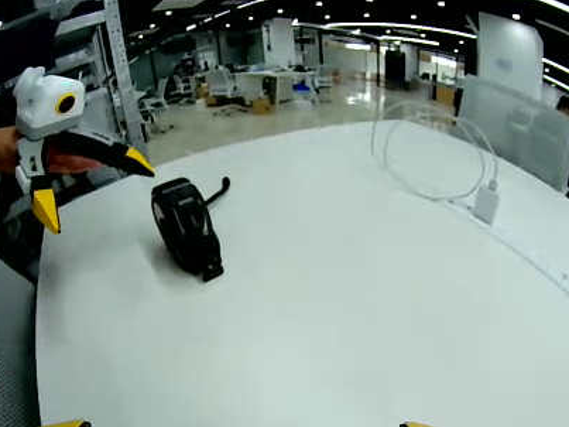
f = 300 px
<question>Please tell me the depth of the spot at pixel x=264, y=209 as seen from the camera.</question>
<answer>15.7 in.</answer>
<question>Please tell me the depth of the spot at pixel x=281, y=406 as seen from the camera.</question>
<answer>6.7 in.</answer>
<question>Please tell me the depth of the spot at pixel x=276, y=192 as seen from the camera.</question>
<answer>17.3 in.</answer>
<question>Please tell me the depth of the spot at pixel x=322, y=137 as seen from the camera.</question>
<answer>27.2 in.</answer>
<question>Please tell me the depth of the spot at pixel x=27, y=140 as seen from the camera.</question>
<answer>9.3 in.</answer>
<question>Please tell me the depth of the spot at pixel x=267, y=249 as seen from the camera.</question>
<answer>12.8 in.</answer>
